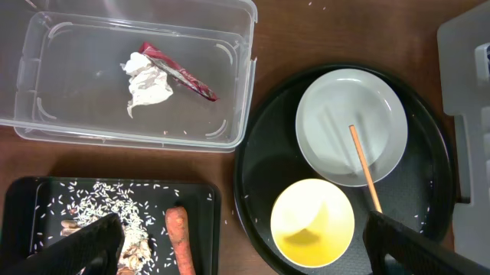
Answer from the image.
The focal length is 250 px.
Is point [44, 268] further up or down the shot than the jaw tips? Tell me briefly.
Point [44, 268] is further down in the shot.
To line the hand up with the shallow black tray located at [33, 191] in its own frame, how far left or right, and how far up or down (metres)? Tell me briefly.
Go 0.292 m left and 0.143 m down.
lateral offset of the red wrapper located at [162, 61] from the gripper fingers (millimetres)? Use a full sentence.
With respect to the gripper tips, the lateral displacement of the red wrapper located at [162, 61] is 117 mm left.
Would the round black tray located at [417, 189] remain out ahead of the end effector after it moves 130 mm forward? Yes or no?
yes
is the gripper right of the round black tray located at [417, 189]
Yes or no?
no
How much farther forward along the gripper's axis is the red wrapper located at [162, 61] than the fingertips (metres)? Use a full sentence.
The axial distance from the jaws to the red wrapper located at [162, 61] is 0.291 m.
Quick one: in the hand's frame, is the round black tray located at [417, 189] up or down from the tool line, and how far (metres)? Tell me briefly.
It's 0.188 m down.
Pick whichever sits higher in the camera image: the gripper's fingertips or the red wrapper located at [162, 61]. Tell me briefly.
The red wrapper located at [162, 61] is higher in the camera image.
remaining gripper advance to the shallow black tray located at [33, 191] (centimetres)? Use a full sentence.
Projected onto the approach axis, the distance from the fingertips to the shallow black tray located at [33, 191] comes to 20.0 cm.
